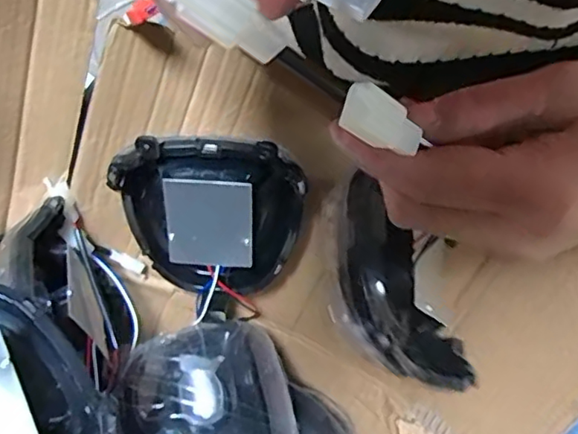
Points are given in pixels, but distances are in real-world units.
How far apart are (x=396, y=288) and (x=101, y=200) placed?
23.6 centimetres

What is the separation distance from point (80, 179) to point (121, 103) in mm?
70

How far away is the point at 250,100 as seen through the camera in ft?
1.356

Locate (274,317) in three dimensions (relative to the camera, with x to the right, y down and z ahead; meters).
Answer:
(-0.014, 0.088, 0.501)

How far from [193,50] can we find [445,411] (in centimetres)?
33.2

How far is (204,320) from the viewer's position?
0.453 meters

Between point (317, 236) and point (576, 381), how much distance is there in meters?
0.202

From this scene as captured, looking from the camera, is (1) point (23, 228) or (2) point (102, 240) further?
(2) point (102, 240)

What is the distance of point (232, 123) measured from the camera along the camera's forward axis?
420mm

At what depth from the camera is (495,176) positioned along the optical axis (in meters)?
0.177

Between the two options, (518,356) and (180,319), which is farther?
(180,319)

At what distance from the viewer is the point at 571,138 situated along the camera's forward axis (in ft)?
0.563

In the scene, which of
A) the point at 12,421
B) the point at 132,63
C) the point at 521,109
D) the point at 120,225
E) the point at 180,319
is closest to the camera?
the point at 521,109

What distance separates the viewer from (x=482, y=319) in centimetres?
42.8

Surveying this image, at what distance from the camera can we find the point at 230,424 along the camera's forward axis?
1.315ft

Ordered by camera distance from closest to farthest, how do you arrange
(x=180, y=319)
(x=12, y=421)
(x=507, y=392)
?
(x=12, y=421)
(x=507, y=392)
(x=180, y=319)

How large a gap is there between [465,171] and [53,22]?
0.299 meters

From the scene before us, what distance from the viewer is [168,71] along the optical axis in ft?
1.267

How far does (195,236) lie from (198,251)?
13 millimetres

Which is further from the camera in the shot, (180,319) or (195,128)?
(180,319)

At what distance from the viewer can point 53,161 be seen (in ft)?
1.343

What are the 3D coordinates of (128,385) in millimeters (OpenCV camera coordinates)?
(-117, 122, 406)

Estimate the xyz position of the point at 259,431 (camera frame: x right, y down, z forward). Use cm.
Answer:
(-2.1, 14.9, 39.8)
